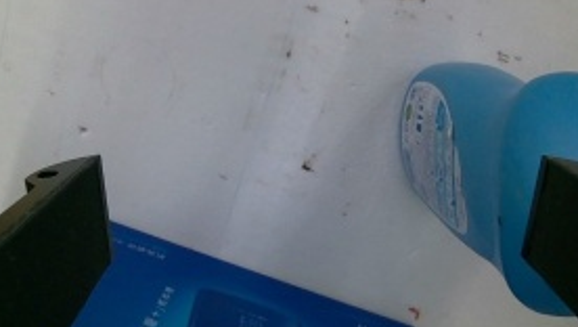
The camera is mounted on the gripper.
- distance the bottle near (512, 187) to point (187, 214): 23cm
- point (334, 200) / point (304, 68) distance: 9cm
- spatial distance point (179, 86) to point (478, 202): 21cm
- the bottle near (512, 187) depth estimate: 15cm
